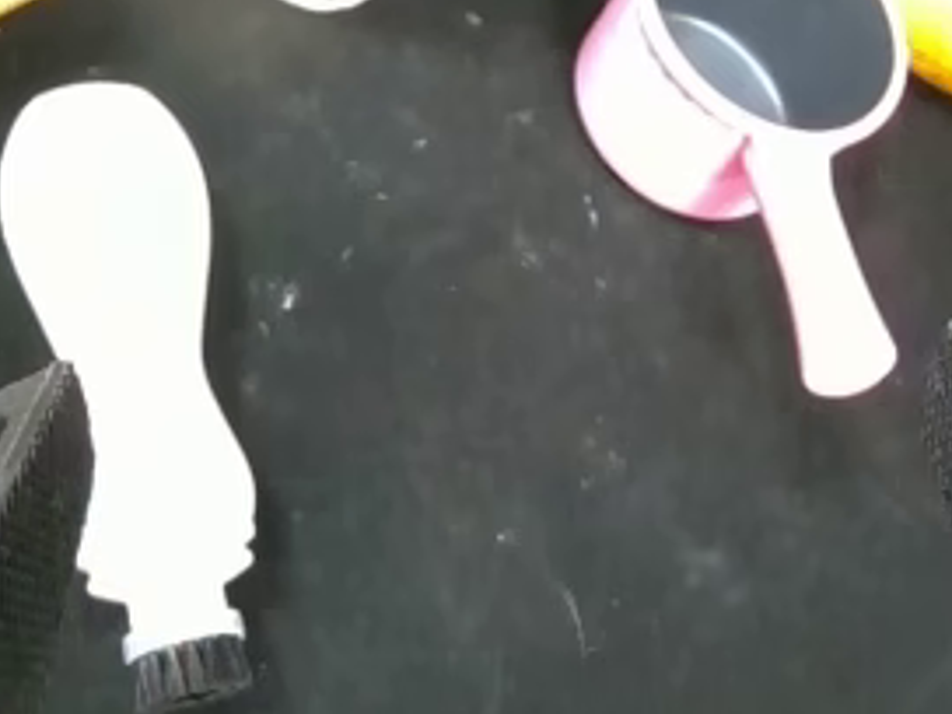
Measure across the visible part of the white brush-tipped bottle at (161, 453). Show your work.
Actual size ≈ 14.7 cm
Edges: (75, 85), (218, 695)
Apparent size = sqrt((218 - 75)^2 + (695 - 85)^2) = 627 px
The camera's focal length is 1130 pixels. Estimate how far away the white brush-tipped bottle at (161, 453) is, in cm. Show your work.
Distance from the camera = focal length * actual size / apparent size = 1130 * 14.7 / 627 = 26.5 cm
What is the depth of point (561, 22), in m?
0.365
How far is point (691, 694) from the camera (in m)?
0.299
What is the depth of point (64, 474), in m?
0.111
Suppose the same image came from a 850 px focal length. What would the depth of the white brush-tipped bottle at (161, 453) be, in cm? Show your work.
Distance from the camera = focal length * actual size / apparent size = 850 * 14.7 / 627 = 19.9 cm
